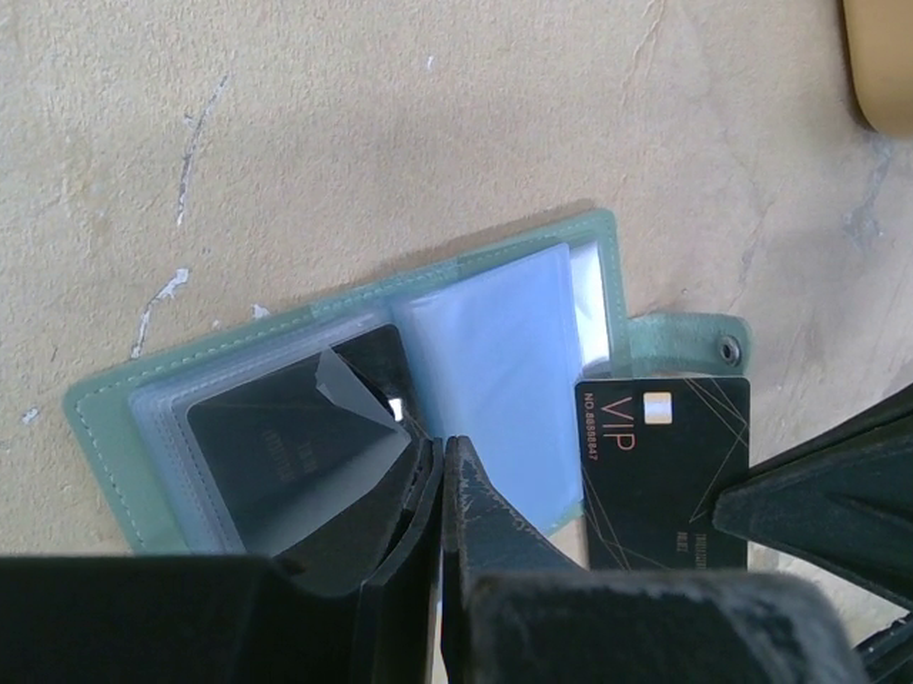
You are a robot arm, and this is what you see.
- Starting from the centre of the picture, which direction leads toward the black credit card located at (661, 423), left or right?
= right
- If the wrist camera were remounted upside down, on which side of the black credit card located at (661, 423) would the gripper show up in its photos, right or left?
= right
